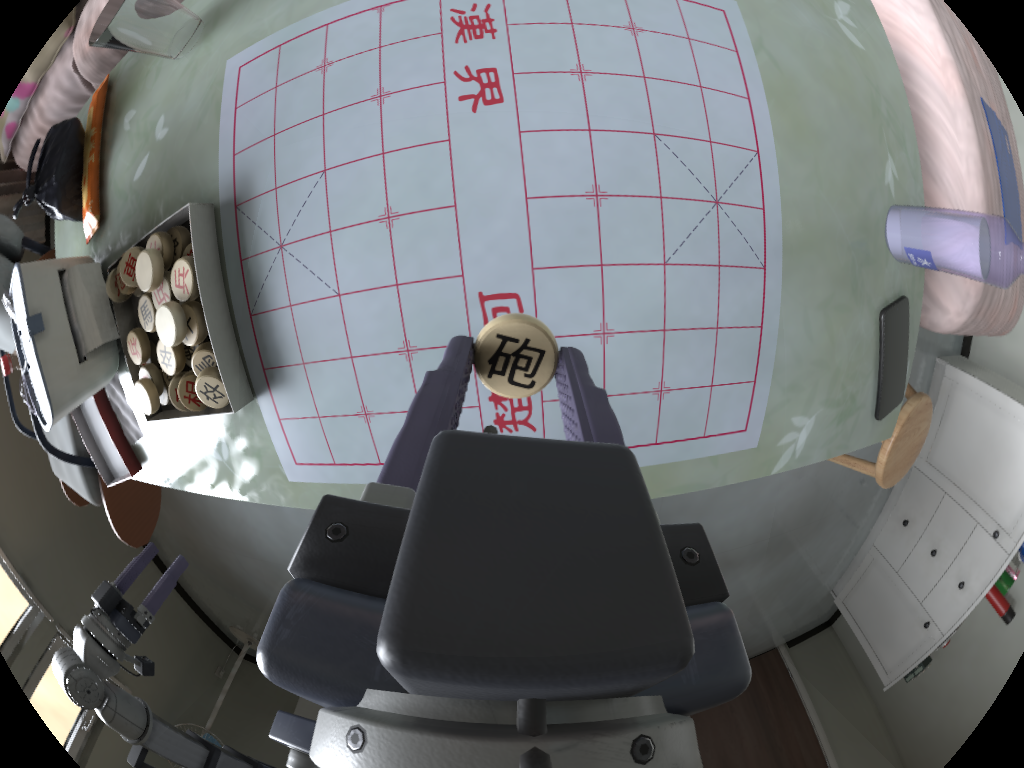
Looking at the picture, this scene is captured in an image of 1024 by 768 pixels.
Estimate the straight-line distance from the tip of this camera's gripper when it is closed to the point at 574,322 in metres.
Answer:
0.090

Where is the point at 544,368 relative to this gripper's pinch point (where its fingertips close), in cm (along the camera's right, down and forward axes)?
(1.3, 0.6, -0.9)

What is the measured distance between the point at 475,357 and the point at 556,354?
0.121 feet

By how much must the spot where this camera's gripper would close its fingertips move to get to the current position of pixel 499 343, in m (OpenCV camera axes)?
(-0.007, -0.005, -0.014)

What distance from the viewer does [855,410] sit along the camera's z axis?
26.7 cm

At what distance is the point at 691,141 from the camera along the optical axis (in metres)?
0.188

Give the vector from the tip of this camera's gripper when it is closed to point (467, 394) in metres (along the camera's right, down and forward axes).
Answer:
(-0.035, 0.021, 0.093)

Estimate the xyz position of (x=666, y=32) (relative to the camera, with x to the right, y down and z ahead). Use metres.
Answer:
(0.120, -0.273, 0.151)

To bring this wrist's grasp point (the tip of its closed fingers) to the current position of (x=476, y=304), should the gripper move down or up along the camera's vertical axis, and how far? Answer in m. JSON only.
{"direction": "up", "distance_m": 0.042}

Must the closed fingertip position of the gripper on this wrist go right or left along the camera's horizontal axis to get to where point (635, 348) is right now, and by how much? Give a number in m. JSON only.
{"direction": "right", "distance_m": 0.090}

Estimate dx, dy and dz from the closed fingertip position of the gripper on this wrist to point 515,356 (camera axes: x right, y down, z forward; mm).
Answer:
(0, 1, -12)

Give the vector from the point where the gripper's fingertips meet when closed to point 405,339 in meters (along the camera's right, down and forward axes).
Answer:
(-0.080, -0.019, 0.078)

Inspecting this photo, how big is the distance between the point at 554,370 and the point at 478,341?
0.037 metres

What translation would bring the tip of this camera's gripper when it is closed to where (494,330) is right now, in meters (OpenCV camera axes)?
(-0.009, -0.010, -0.016)

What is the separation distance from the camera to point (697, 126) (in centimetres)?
18.3

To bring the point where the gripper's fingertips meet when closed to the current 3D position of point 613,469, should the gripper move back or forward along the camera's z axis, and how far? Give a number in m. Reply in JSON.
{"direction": "back", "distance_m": 0.122}

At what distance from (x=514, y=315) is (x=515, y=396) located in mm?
38

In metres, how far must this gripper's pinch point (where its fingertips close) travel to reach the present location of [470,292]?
0.088

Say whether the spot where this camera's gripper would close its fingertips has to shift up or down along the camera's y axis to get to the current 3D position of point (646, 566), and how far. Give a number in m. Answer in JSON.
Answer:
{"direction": "down", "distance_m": 0.033}

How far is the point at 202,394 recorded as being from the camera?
0.226 meters
